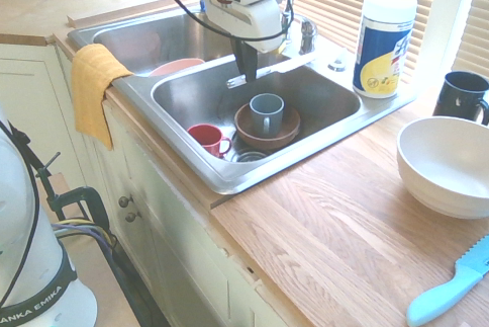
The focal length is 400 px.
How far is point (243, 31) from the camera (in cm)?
65.0
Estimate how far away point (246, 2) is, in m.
0.57
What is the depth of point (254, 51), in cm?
70.2
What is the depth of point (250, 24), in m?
0.62
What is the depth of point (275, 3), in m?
0.59
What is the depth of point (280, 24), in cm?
60.7
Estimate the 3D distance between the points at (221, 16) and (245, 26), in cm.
8.1
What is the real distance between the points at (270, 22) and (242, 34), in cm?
7.5
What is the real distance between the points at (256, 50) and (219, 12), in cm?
9.1
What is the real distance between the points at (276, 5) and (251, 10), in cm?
4.1
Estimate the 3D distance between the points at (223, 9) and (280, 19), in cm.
12.4
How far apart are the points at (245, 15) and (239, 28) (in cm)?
3.5
